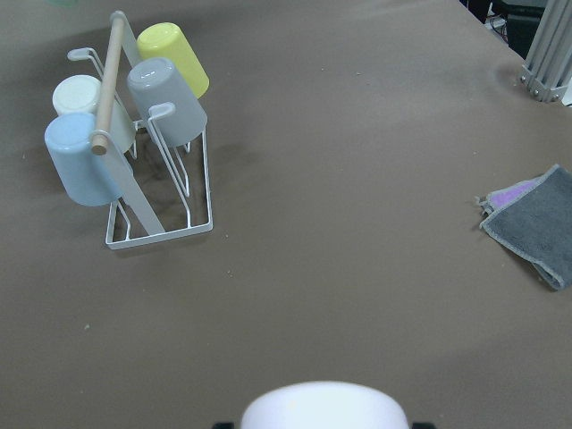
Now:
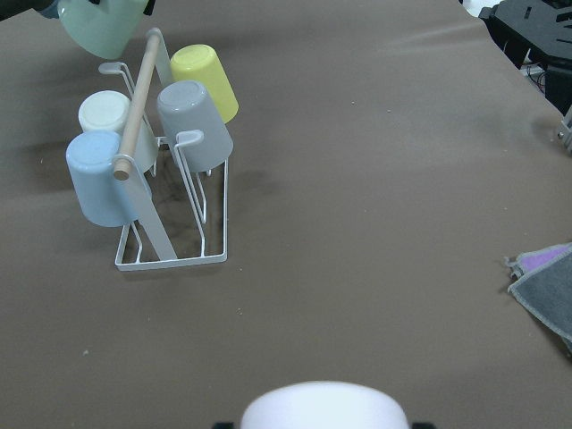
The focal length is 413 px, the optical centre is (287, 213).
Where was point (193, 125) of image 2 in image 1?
[164, 99]
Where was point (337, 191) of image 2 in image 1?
[313, 154]
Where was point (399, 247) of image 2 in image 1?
[375, 199]
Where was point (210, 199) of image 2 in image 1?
[192, 175]
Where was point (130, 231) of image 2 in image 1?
[118, 211]
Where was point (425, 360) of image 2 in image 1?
[407, 298]
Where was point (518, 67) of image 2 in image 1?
[483, 21]
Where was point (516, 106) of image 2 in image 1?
[479, 57]
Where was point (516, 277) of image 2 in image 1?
[487, 214]
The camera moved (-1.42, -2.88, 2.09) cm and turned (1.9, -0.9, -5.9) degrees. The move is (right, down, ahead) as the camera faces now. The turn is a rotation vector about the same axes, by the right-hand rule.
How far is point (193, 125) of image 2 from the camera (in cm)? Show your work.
Match in image 1: (164, 99)
Lens distortion: small
With the camera's turn undone = (164, 99) rotated by (-1.9, 0.9, 5.9) degrees = (184, 103)
Shift in y = 103 - 125 = -22 px
Pixels from centre = 103 - 213 = -110 px
Depth = (focal length * move down - pixels from centre * move ahead) / shift = (413 * (-2.88) - (-110) * 2.09) / (-22) = (-1189.44 - (-229.9)) / (-22) = -959.54 / (-22) = 43.6 cm
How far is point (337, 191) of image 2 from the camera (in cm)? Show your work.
Match in image 1: (313, 154)
Lens distortion: small
With the camera's turn undone = (313, 154) rotated by (-1.9, 0.9, 5.9) degrees = (325, 171)
Shift in y = 171 - 191 = -20 px
Pixels from centre = 171 - 213 = -42 px
Depth = (focal length * move down - pixels from centre * move ahead) / shift = (413 * (-2.88) - (-42) * 2.09) / (-20) = (-1189.44 - (-87.78)) / (-20) = -1101.66 / (-20) = 55.1 cm
